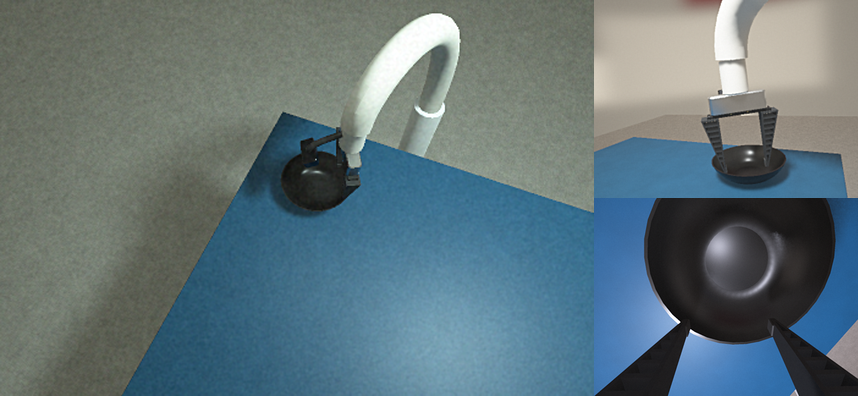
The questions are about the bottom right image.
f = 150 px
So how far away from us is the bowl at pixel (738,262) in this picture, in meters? 0.184 m, roughly.
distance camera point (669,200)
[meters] About 0.129 m.
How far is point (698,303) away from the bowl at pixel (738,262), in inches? Around 2.8 in.
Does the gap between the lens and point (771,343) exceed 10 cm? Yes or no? yes
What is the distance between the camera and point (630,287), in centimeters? Close to 18.9 cm.
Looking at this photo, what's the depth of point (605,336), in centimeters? I'd estimate 21.0 cm.
